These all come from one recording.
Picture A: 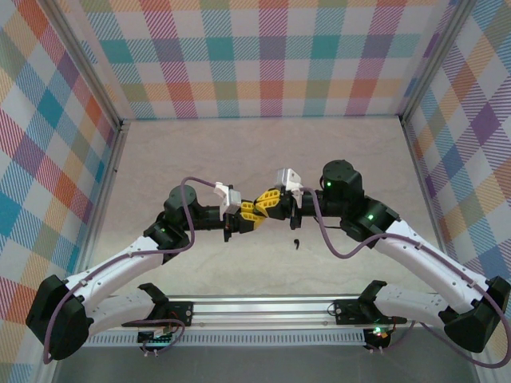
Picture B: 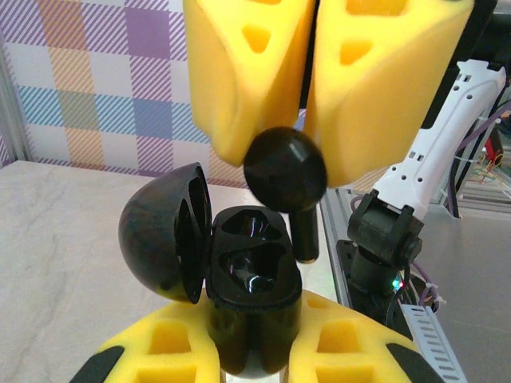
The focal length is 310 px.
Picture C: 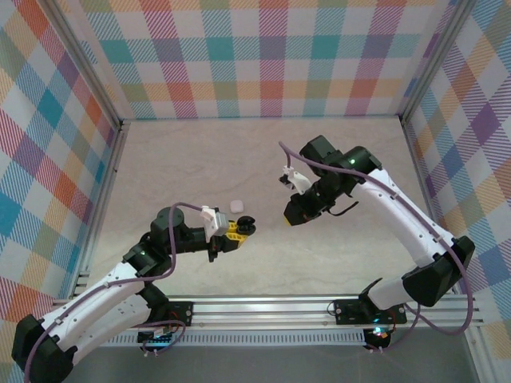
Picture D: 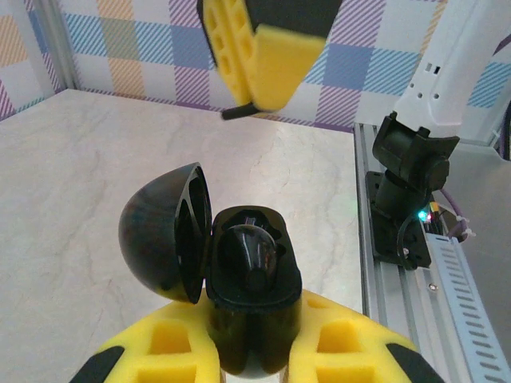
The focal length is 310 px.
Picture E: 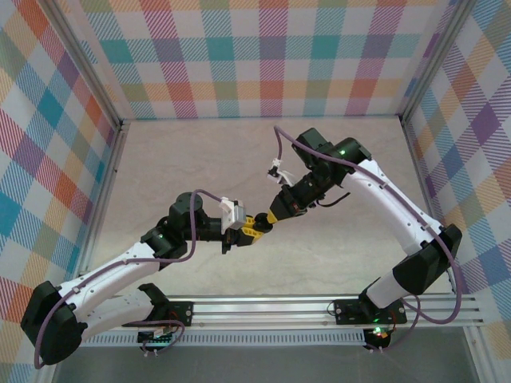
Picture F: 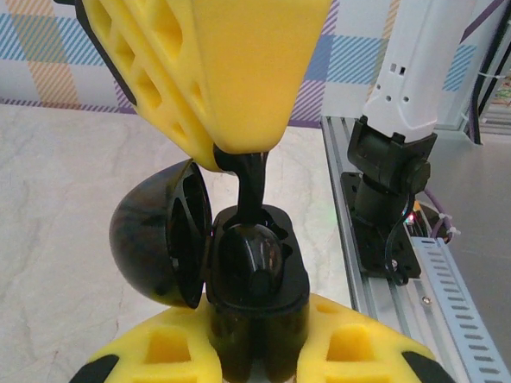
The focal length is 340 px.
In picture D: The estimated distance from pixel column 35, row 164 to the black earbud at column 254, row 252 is 23 inches.
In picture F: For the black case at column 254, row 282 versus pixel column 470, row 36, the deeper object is pixel column 470, row 36.
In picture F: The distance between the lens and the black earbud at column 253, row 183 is 3 inches.
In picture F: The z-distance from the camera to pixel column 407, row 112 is 13 inches.
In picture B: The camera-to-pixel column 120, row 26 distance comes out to 25 inches.
